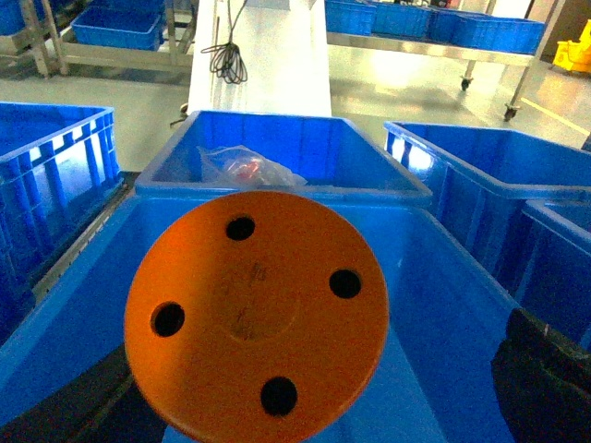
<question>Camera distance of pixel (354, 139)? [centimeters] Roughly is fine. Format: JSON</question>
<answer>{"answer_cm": 75}</answer>
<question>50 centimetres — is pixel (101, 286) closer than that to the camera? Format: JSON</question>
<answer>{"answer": true}</answer>
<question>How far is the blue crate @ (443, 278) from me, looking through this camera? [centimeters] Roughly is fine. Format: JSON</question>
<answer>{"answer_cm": 36}</answer>
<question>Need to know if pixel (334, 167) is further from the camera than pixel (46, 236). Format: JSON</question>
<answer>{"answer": true}</answer>
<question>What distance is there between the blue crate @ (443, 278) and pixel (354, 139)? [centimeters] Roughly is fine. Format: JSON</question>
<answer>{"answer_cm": 45}</answer>
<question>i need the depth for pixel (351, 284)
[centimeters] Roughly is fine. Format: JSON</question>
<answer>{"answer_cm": 7}</answer>
